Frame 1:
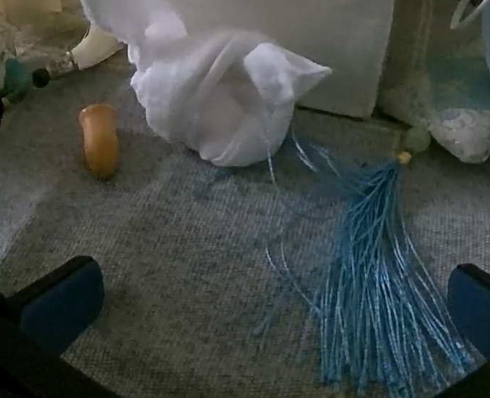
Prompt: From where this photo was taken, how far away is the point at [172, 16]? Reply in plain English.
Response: That's 176mm.

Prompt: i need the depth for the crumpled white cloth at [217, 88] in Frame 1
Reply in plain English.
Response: I'd estimate 167mm.

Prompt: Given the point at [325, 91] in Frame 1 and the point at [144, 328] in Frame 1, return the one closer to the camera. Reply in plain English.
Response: the point at [144, 328] in Frame 1

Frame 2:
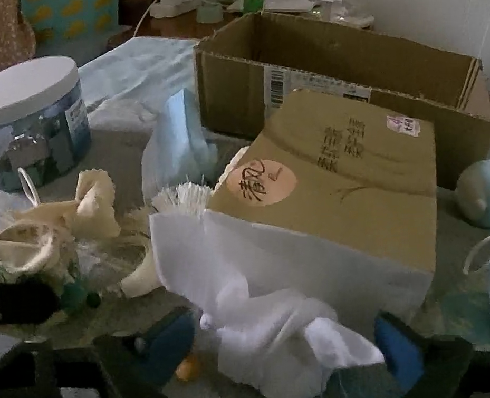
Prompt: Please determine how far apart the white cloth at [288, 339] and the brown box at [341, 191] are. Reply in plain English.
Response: Roughly 65mm.

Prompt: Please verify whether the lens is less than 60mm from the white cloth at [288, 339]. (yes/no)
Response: no

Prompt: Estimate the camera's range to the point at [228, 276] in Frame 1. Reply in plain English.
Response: It's 159mm away.

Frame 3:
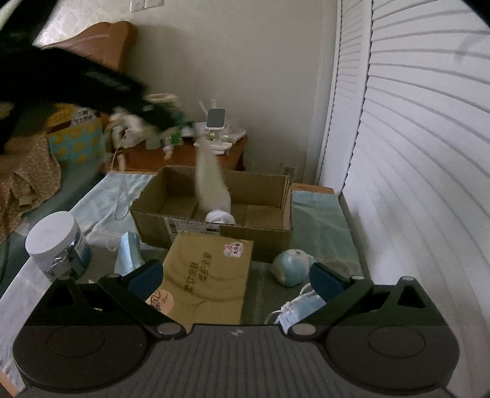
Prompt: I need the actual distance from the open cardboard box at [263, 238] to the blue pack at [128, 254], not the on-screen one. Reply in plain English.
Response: My estimate is 176mm.

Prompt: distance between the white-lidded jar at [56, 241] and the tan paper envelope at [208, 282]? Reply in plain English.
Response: It comes to 219mm.

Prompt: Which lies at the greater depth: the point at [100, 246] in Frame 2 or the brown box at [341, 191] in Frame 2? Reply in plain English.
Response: The farther one is the point at [100, 246] in Frame 2.

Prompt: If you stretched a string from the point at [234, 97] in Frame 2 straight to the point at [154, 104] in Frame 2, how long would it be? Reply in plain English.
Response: Around 108mm, point to point.

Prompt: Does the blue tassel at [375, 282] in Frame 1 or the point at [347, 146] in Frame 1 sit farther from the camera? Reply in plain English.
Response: I think the point at [347, 146] in Frame 1.

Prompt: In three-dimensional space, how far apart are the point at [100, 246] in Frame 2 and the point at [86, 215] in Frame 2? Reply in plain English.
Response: I'd say 30mm.

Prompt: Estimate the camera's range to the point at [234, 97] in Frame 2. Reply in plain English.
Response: The depth is 287mm.

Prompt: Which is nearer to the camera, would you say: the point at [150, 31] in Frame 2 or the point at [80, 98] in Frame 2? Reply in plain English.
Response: Going with the point at [80, 98] in Frame 2.

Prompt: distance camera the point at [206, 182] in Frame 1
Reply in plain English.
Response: The depth is 181mm.

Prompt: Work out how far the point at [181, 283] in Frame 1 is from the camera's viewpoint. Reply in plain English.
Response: Its depth is about 157mm.

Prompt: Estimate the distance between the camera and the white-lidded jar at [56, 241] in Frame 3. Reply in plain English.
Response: The white-lidded jar at [56, 241] in Frame 3 sits about 232mm away.

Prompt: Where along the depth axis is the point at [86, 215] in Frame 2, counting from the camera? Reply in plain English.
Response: About 198mm.

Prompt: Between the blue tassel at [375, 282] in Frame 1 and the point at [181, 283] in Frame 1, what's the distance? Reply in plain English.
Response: Roughly 57mm.

